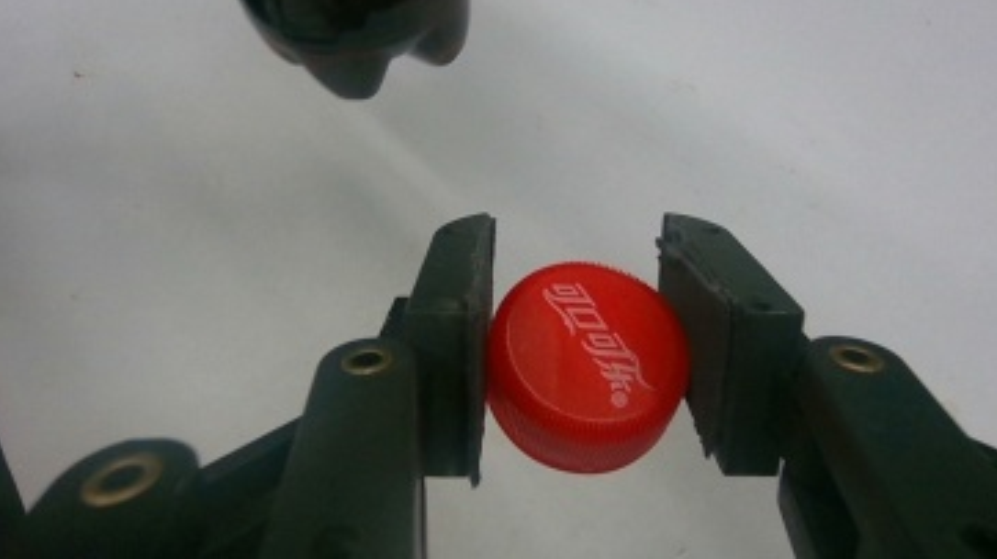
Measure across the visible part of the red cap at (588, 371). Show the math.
Actual size ≈ 2.9 cm
Edges: (588, 262), (588, 472)
Size in pixels = 472 − 262 = 210 px
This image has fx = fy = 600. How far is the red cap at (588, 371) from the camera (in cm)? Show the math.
Depth = focal length × actual size ÷ size in pixels = 600 × 2.9 ÷ 210 = 8.3 cm
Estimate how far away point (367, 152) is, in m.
0.253
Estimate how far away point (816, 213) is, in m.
0.221
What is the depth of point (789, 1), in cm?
28.6
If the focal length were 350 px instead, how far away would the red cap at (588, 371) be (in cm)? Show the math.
Depth = focal length × actual size ÷ size in pixels = 350 × 2.9 ÷ 210 = 4.8 cm
